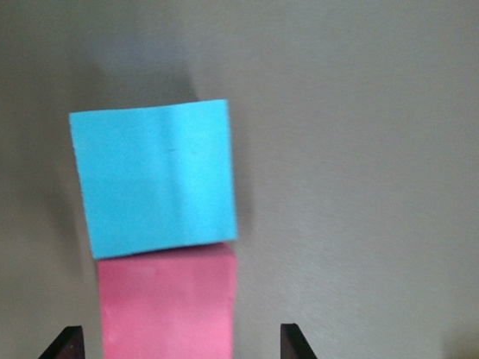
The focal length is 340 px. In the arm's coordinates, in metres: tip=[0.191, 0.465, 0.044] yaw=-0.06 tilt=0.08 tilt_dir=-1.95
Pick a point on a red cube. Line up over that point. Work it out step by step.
Red cube: at (167, 320)
Where the gripper would land: (182, 330)
Gap right in the image ≈ -0.006 m
Gap up in the image ≈ 0.013 m
Image right, in the arm's axes = (cos(yaw), sin(yaw)) = (cos(-0.06), sin(-0.06)) = (0.998, -0.060)
Image up, in the arm's axes = (-sin(yaw), cos(yaw)) = (0.060, 0.998)
Move = gap right × image right + gap up × image up = -0.006 × (0.998, -0.060) + 0.013 × (0.060, 0.998) = (-0.005, 0.013) m
Goal = tip + move = (0.191, 0.465) + (-0.005, 0.013) = (0.186, 0.478) m
Length of the move = √((-0.005)² + 0.013²) = 0.014 m
Already lined up (within 0.02 m)? 0.014 < 0.02, so yes
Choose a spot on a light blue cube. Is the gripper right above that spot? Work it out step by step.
Light blue cube: at (155, 177)
Where the gripper would land: (182, 330)
Gap right in the image ≈ -0.009 m
Gap up in the image ≈ 0.077 m
Image right, in the arm's axes = (cos(yaw), sin(yaw)) = (cos(-0.06), sin(-0.06)) = (0.998, -0.060)
Image up, in the arm's axes = (-sin(yaw), cos(yaw)) = (0.060, 0.998)
Move = gap right × image right + gap up × image up = -0.009 × (0.998, -0.060) + 0.077 × (0.060, 0.998) = (-0.004, 0.077) m
Goal = tip + move = (0.191, 0.465) + (-0.004, 0.077) = (0.187, 0.542) m
Length of the move = √((-0.004)² + 0.077²) = 0.077 m
Lined up (within 0.02 m)? 0.077 ≥ 0.02, so no
